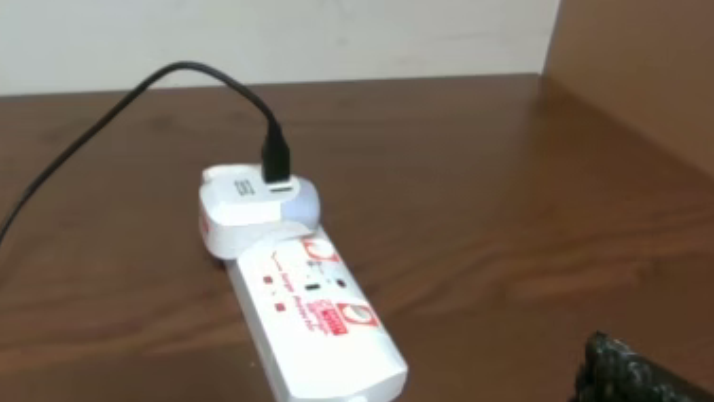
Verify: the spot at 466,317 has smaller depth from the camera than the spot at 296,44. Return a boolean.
true
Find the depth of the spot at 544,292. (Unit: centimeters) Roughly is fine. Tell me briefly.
Looks like 40 centimeters.
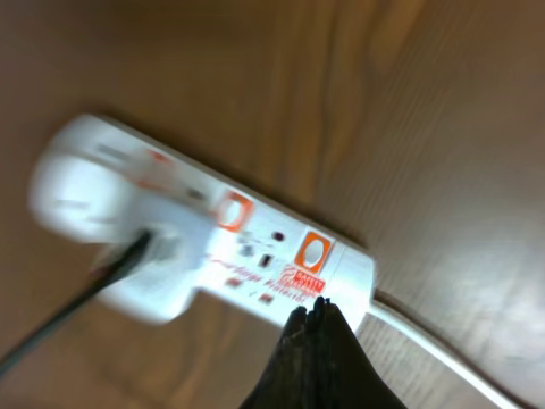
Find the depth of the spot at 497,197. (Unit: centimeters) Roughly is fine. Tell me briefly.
Looks like 22 centimeters.
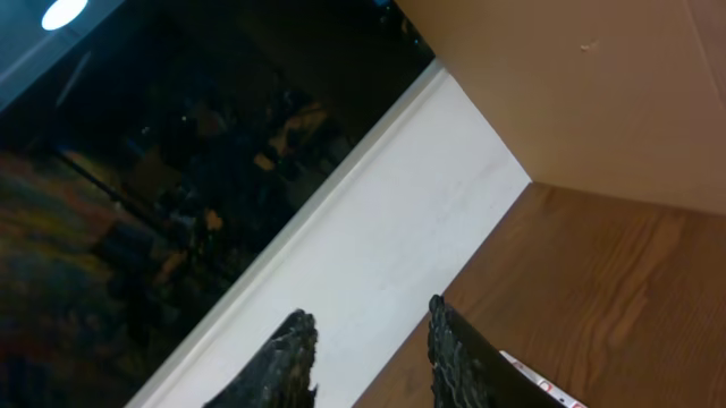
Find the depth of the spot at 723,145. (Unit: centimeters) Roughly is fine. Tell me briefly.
Looks like 49 centimeters.
